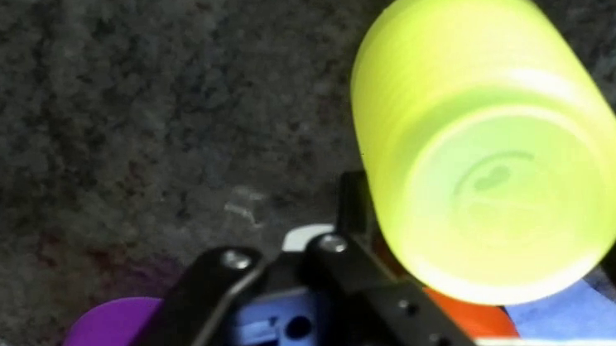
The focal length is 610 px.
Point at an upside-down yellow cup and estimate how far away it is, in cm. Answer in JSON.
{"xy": [495, 146], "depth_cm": 12.5}
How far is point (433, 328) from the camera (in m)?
0.09
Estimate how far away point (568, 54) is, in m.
0.15
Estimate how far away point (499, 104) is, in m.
0.12
